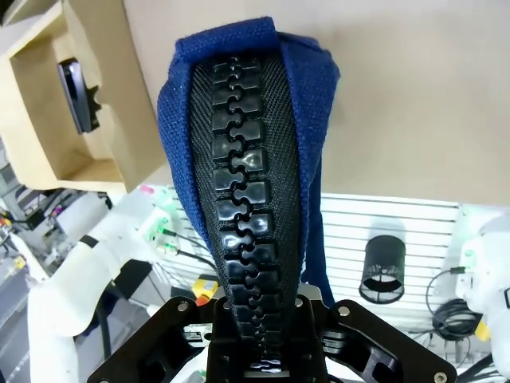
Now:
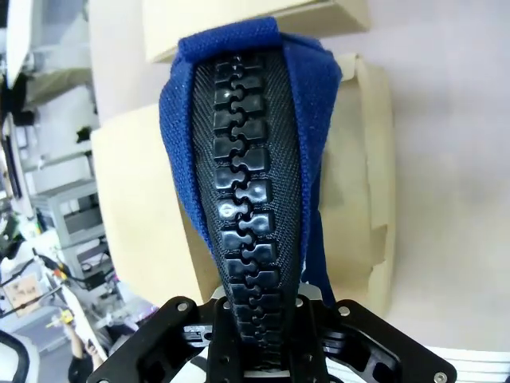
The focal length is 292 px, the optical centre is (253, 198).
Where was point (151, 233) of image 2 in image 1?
[22, 135]
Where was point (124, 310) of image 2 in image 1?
[68, 242]
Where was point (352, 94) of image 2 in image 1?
[68, 19]
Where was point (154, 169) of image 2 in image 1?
[13, 91]
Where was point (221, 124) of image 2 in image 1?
moved
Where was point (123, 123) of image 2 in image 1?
out of view
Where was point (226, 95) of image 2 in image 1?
moved
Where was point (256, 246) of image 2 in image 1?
moved
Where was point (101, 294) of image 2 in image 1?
[45, 232]
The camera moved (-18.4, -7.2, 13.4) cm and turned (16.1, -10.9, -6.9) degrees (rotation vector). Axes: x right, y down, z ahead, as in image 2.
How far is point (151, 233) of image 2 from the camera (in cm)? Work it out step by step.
Same point in image 1: (22, 135)
Lens distortion: too large to triangulate
Depth ≈ 32.1 cm
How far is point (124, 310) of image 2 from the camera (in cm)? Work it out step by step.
Same point in image 1: (68, 242)
Lens distortion: too large to triangulate
Depth ≈ 184.7 cm
